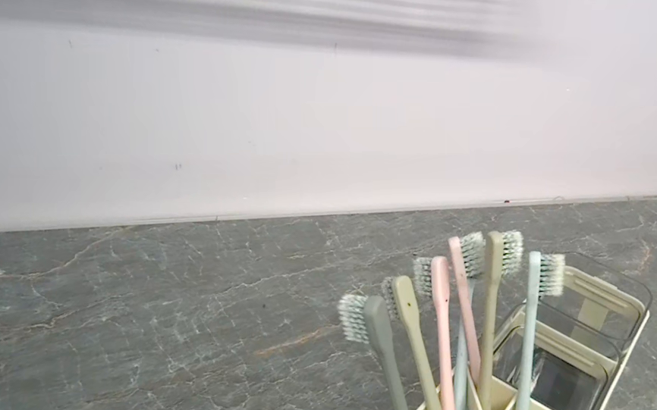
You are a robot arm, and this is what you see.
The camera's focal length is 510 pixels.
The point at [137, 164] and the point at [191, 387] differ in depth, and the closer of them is the point at [191, 387].
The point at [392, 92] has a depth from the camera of 24 inches.
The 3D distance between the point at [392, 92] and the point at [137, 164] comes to 11 inches.
